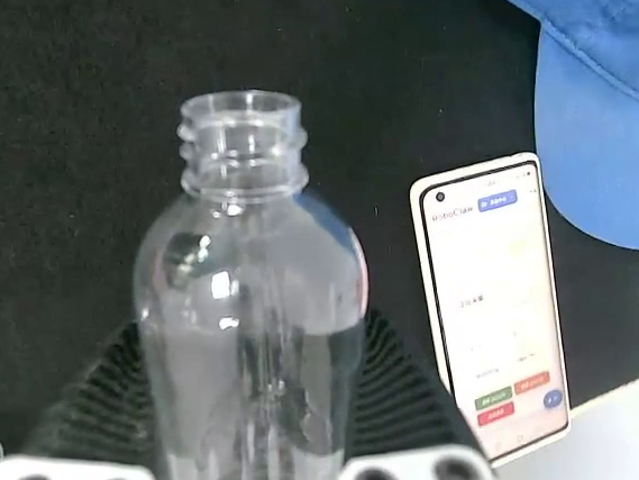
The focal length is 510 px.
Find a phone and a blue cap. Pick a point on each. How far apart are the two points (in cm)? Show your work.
Phone: at (478, 215), depth ≈ 25.5 cm
Blue cap: at (593, 78), depth ≈ 26.2 cm
Difference in the image plane ≈ 9.3 cm
Depth difference = 26.2 - 25.5 = 0.7 cm
Distance = √(difference in the image plane² + depth difference²) = √(9.3² + 0.7²) = 9.3 cm
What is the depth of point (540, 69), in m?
0.26
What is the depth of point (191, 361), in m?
0.10
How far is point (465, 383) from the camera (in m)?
0.26
